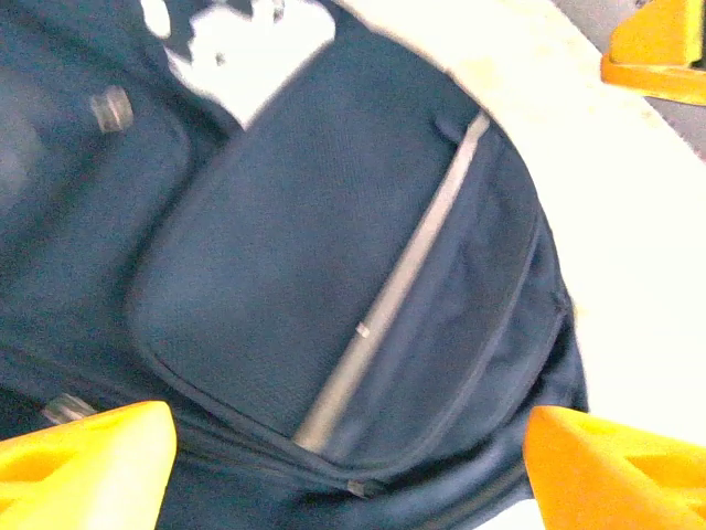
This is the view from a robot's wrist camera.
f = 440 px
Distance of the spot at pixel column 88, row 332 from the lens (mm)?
183 millimeters.

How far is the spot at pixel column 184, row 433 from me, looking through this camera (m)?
0.182 meters.

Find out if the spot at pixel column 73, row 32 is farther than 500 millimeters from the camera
No.

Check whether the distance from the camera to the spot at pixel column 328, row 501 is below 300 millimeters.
Yes.

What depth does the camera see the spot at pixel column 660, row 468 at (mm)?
72 millimeters.

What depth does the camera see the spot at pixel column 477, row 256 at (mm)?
225 millimeters.

